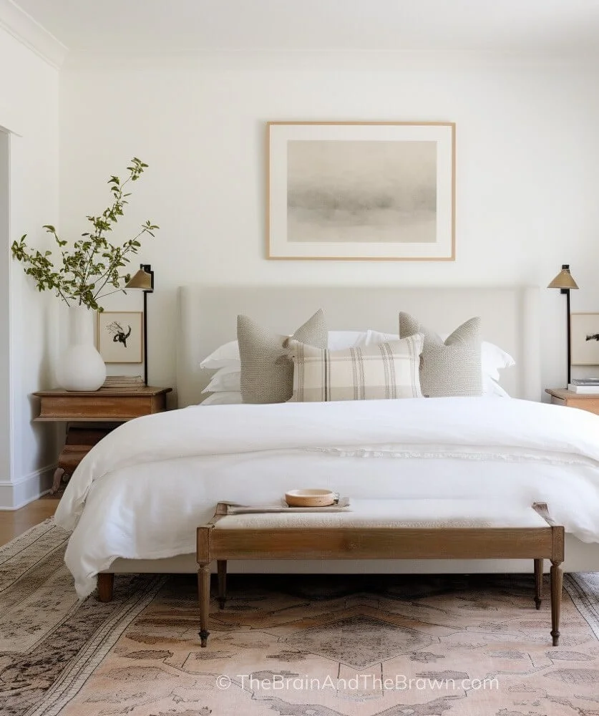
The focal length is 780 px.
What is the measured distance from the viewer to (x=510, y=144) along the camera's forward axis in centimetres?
484

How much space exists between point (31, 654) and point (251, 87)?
12.0 ft

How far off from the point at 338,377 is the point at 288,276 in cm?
147

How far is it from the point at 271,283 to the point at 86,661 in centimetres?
300

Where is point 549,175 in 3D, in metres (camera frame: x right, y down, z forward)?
(1.56, -1.13, 4.84)

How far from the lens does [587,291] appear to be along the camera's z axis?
4.84 meters

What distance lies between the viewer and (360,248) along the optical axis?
485 centimetres

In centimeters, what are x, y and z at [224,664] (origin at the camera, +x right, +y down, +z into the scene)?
(-21, 86, 219)

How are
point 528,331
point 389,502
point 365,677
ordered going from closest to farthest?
1. point 365,677
2. point 389,502
3. point 528,331

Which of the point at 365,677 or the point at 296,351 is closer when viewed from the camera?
the point at 365,677

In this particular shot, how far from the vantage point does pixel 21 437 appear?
4.43 meters

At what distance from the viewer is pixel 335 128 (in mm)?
4840

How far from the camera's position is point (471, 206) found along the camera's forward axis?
486cm

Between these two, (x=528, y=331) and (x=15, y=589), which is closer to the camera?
(x=15, y=589)

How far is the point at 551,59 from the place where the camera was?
4.80 metres

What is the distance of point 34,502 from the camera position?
450cm

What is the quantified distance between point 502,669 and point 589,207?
3.46 m

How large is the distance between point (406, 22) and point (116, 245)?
2170 mm

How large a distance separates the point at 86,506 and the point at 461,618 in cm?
132

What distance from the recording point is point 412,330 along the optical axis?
4.10 m

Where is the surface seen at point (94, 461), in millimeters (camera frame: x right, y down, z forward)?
(-719, 363, 2730)

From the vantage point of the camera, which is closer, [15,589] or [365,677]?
[365,677]

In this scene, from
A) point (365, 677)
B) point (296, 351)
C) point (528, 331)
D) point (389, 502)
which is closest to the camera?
point (365, 677)
